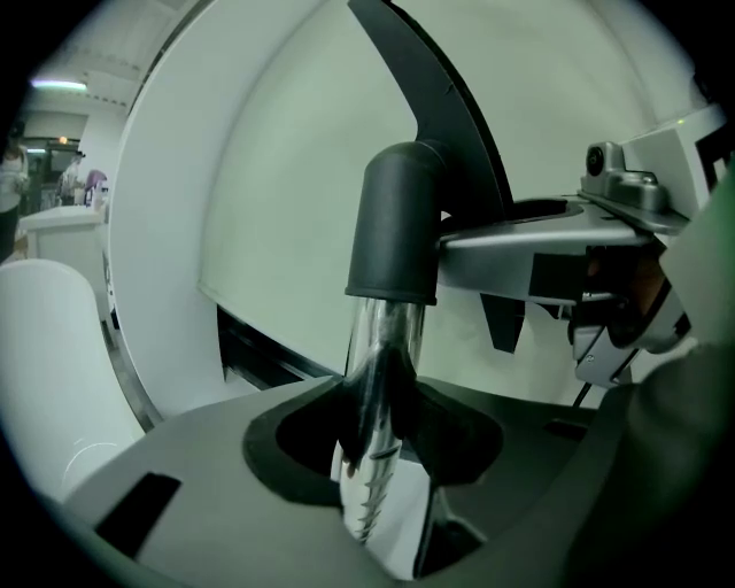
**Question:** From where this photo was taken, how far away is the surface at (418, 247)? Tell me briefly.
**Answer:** Around 0.065 m.

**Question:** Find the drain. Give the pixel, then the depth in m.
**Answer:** This photo doesn't show any drain.

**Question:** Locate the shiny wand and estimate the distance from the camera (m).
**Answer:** (386, 346), 0.074 m

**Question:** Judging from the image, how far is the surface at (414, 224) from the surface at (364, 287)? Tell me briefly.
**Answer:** Roughly 0.035 m in a straight line.

